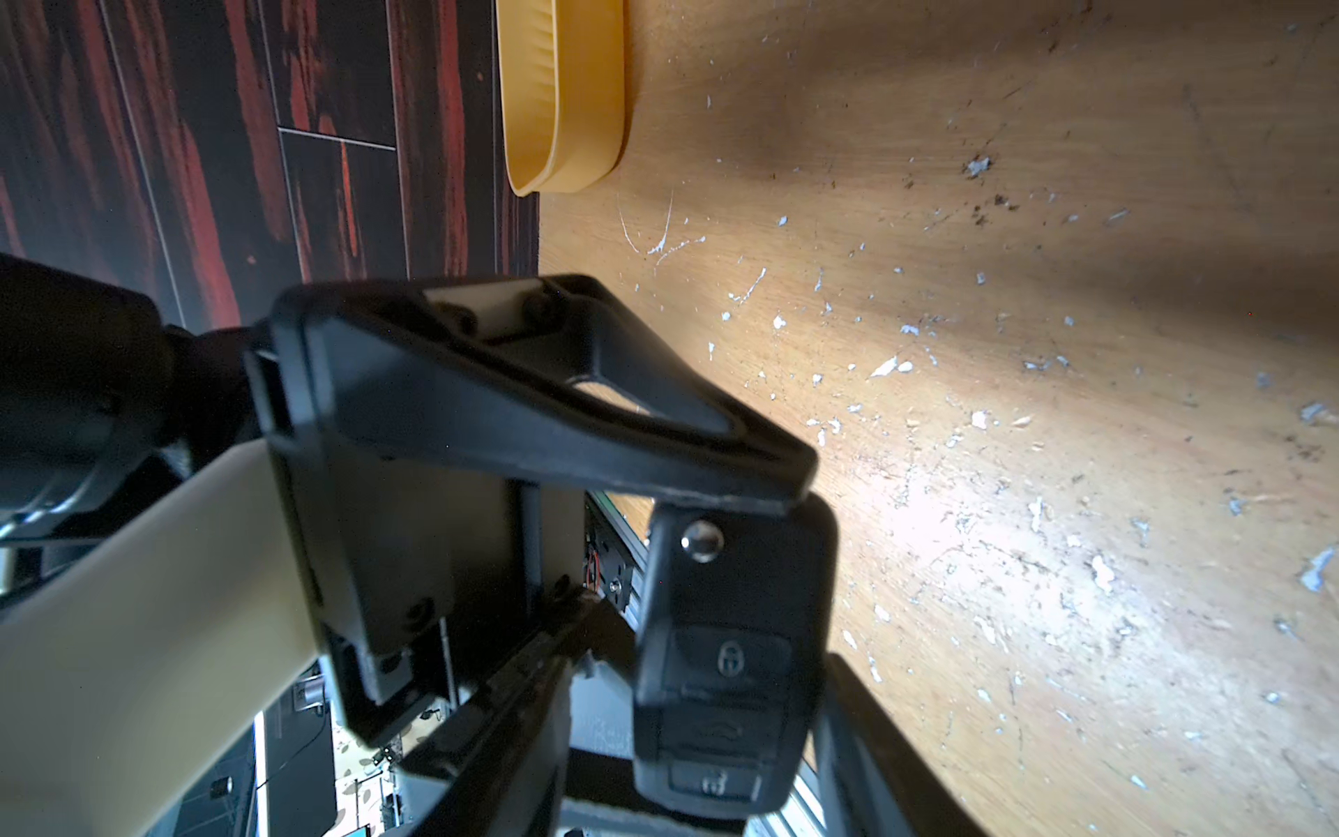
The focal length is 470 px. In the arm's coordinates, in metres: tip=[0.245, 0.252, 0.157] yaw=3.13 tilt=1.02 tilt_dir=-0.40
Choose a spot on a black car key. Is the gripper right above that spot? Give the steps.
Black car key: at (736, 600)
Spot straight below the gripper: (1016, 527)
Gap right in the image ≈ 0.018 m, ignoring height (the point only appears left of the landing spot because of the viewpoint)
Gap up in the image ≈ 0.025 m, ignoring height (the point only appears below the landing spot because of the viewpoint)
Image right, in the arm's axes = (cos(yaw), sin(yaw)) = (cos(3.13), sin(3.13)) = (-1.000, 0.012)
Image up, in the arm's axes = (-sin(yaw), cos(yaw)) = (-0.012, -1.000)
Move = gap right × image right + gap up × image up = 0.018 × (-1.000, 0.012) + 0.025 × (-0.012, -1.000) = (-0.018, -0.025) m
New position = tip + move = (0.245, 0.252) + (-0.018, -0.025) = (0.227, 0.227) m
Length of the move = √((-0.018)² + (-0.025)²) = 0.031 m
Lined up (within 0.02 m)? 0.031 ≥ 0.02, so no
